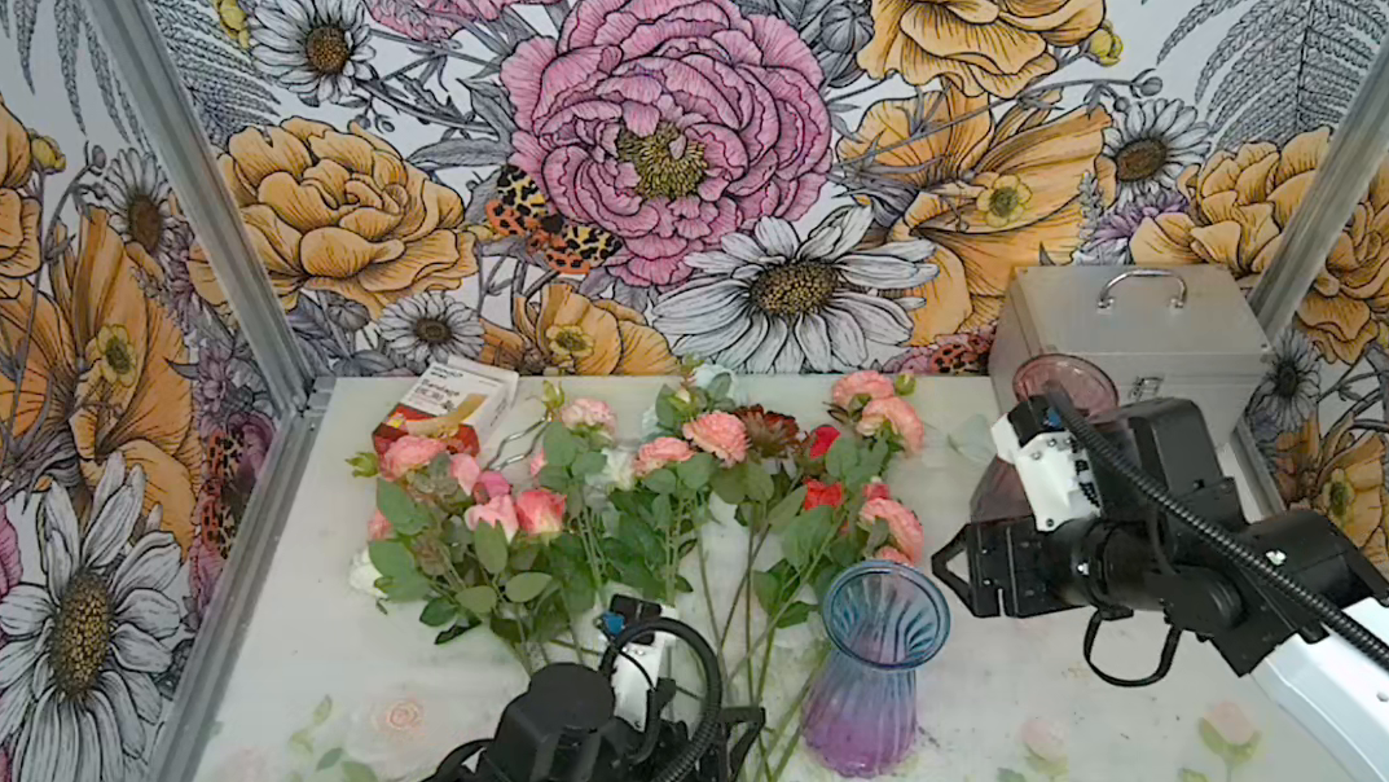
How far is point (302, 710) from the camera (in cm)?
96.4
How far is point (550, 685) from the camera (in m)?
0.62
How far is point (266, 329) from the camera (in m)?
1.19
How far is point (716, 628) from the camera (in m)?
1.00
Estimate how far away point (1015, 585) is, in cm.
64.6
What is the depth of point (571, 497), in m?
1.07
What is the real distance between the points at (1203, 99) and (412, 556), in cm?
93.0
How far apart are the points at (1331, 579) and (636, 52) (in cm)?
75.8
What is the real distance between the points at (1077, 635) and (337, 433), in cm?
88.0
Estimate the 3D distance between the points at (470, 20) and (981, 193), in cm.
55.5
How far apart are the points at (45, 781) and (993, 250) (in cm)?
106.3
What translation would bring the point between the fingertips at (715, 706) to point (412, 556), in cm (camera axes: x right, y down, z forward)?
-31.8, -10.3, 22.4
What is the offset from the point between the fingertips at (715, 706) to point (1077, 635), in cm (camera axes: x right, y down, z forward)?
37.2, -2.2, 21.7
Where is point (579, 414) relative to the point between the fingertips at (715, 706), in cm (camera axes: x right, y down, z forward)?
-15.8, -25.5, 31.8
